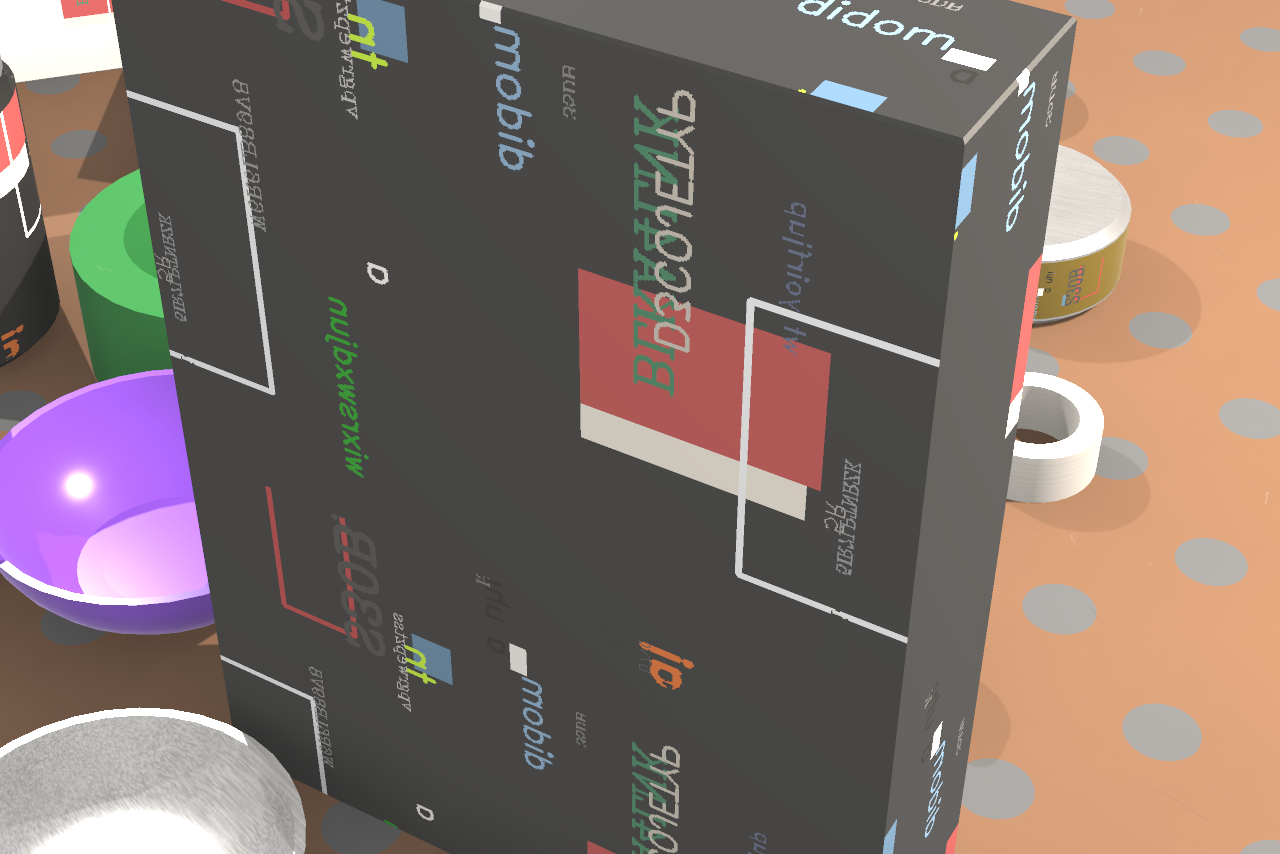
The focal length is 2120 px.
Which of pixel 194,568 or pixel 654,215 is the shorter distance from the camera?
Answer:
pixel 654,215
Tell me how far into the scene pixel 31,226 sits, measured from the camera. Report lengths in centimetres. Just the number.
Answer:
75.2
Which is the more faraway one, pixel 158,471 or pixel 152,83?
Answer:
pixel 158,471
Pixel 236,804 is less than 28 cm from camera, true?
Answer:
No
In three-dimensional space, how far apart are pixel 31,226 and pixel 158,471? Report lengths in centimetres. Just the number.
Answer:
11.1
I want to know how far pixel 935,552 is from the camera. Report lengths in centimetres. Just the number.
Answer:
44.9
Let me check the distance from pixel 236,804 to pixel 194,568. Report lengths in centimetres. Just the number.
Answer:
10.8
